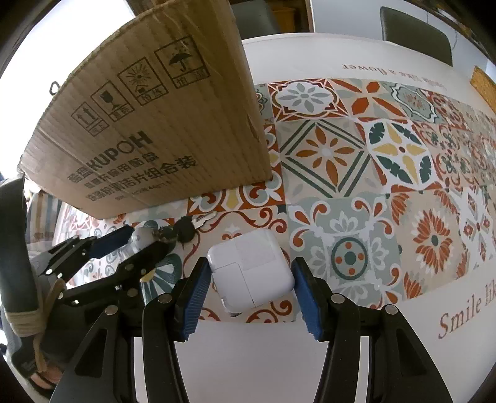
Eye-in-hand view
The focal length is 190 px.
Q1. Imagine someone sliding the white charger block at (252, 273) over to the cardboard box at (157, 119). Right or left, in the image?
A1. left

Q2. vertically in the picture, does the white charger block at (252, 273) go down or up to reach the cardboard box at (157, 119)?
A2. up

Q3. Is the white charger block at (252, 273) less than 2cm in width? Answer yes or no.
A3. no

